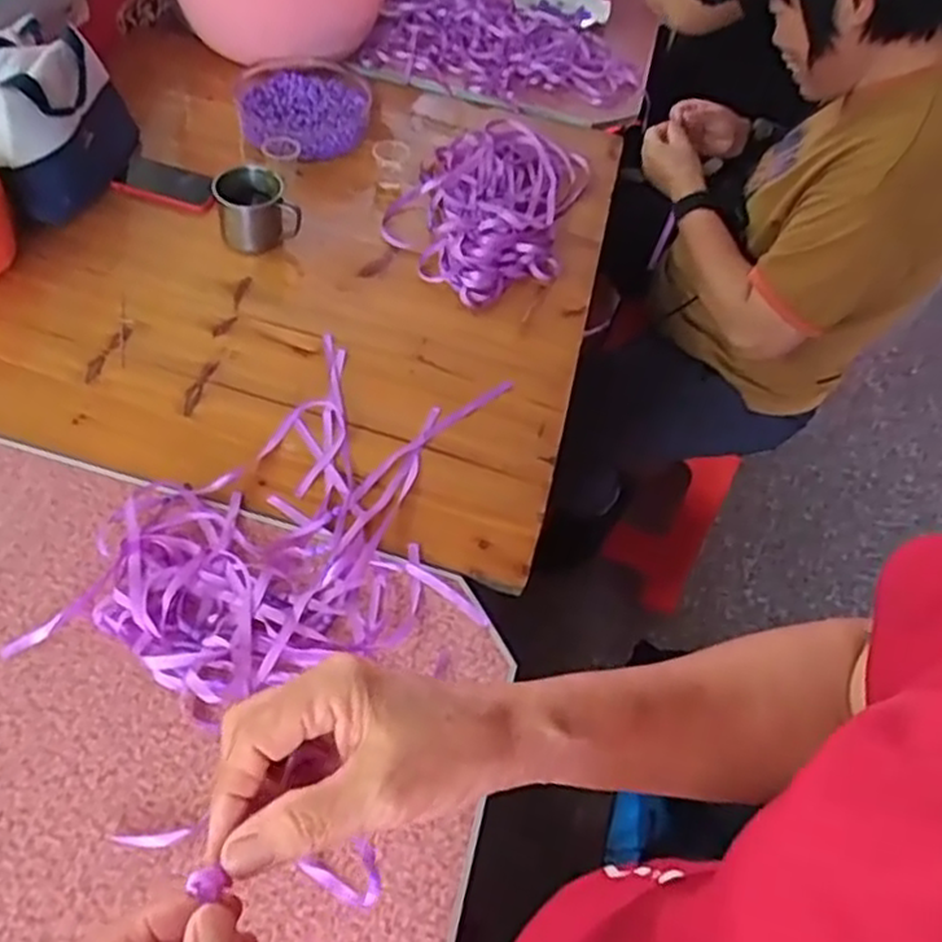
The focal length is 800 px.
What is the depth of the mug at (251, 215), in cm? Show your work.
Endpoints: (217, 211), (301, 211)
Actual size ≈ 10.8 cm
Size in the image = 301 - 217 = 84 px
Distance from the camera = focal length * actual size / size in the image = 800 * 10.8 / 84 = 102.9 cm
